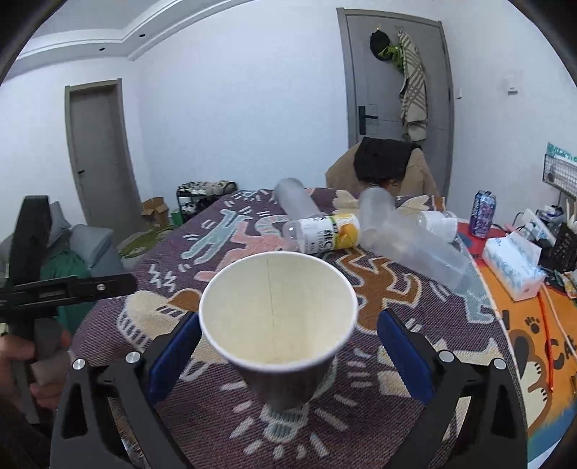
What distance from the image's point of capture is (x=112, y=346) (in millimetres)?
221

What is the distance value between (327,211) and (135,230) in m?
2.82

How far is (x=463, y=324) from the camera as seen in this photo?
218mm

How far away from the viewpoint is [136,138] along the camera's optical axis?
6.364ft

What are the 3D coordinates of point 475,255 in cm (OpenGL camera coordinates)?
(40.2, -1.8, -35.0)

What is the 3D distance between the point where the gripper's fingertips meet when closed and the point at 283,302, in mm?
29

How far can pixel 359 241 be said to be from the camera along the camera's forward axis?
0.38 meters

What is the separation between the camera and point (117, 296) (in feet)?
0.47

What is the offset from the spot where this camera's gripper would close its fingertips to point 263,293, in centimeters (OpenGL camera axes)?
(-1.9, 0.3, -2.7)

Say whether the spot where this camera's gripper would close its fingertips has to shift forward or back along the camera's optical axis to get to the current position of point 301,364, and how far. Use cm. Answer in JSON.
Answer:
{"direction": "back", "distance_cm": 4.9}

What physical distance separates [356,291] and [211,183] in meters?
1.97

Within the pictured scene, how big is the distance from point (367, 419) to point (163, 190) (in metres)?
2.80

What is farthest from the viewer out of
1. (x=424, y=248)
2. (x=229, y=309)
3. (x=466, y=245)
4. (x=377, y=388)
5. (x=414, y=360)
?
(x=466, y=245)

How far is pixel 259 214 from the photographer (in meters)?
0.59

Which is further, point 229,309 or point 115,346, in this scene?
point 115,346

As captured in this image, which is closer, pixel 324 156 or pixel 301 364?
pixel 301 364

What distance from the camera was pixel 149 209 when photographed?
237.7 centimetres

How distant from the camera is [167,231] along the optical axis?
2.27 meters

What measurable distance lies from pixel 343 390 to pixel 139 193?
9.783ft

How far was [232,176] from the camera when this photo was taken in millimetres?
2001

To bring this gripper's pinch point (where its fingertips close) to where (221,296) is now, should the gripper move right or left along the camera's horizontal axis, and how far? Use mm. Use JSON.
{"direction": "left", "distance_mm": 43}

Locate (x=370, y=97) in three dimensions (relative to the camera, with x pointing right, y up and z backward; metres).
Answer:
(0.624, 1.144, -1.330)

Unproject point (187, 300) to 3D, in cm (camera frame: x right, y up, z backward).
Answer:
(-15.6, -8.2, -31.0)

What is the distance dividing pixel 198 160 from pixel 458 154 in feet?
7.74

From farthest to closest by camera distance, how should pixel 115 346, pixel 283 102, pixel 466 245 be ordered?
pixel 283 102, pixel 466 245, pixel 115 346

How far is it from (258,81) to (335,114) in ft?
2.36

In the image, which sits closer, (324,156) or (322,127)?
(322,127)
